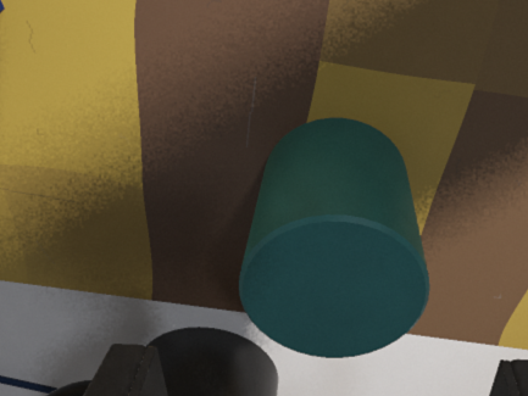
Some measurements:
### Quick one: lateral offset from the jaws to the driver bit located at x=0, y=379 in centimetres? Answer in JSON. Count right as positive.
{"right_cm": -17.3}

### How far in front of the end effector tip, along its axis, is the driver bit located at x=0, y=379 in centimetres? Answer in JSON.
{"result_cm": 9.0}

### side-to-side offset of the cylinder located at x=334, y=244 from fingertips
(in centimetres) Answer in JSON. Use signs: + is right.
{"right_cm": 0.1}

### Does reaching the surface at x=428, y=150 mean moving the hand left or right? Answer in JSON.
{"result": "right"}

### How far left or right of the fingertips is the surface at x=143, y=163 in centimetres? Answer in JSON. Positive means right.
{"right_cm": -7.5}

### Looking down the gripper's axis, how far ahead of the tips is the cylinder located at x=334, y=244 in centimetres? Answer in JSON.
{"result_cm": 3.2}

